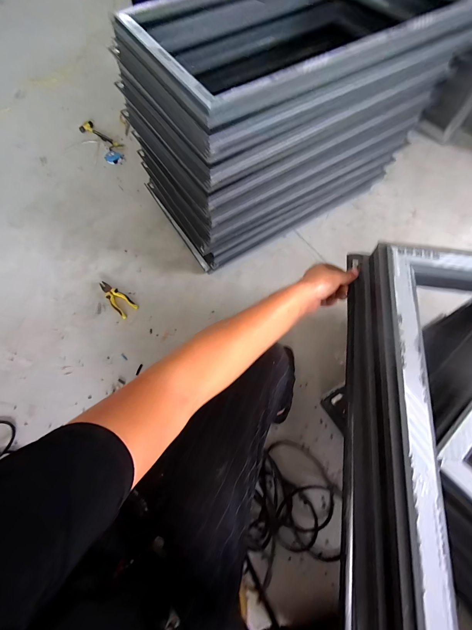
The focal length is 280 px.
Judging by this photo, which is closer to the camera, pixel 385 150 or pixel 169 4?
pixel 169 4

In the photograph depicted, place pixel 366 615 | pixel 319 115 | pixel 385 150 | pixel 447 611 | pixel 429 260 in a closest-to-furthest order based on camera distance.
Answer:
pixel 447 611, pixel 366 615, pixel 429 260, pixel 319 115, pixel 385 150

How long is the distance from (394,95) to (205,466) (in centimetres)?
111.7

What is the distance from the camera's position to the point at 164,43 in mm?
1003

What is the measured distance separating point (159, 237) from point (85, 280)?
0.349 meters

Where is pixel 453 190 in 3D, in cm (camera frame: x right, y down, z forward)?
(100.2, -57.2, 128.4)

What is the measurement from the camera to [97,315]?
106.4cm

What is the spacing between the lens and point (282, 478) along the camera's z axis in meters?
0.815

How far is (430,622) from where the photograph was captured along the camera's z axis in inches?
9.78

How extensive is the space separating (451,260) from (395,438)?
266mm

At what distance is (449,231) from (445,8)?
2.510 ft

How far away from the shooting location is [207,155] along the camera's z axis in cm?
61.6

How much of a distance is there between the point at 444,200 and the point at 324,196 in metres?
0.604

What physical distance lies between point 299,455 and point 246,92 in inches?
37.86

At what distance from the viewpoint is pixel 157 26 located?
0.951m

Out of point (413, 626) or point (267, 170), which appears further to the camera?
point (267, 170)

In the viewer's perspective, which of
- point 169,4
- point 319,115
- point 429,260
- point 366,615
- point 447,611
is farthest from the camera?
point 169,4

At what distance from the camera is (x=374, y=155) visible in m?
1.077

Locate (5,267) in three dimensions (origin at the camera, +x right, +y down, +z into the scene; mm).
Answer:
(-911, -189, 1105)

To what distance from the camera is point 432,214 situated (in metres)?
1.242

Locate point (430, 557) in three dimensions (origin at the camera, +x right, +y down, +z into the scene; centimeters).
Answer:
(18.7, 23.2, 26.8)

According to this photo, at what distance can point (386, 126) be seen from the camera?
96.7 cm
